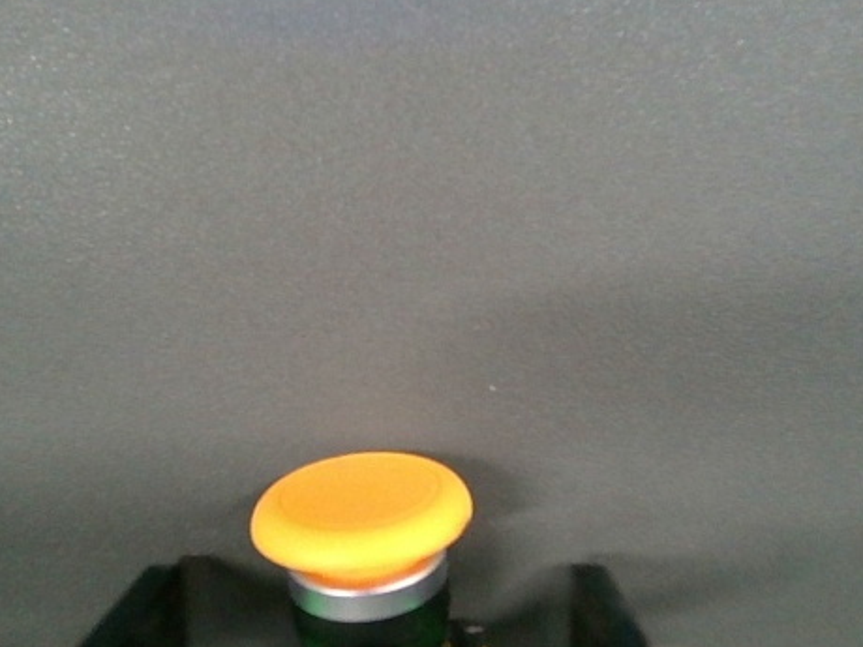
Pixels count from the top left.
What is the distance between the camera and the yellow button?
12.8 centimeters.
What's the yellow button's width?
3.9 centimeters.
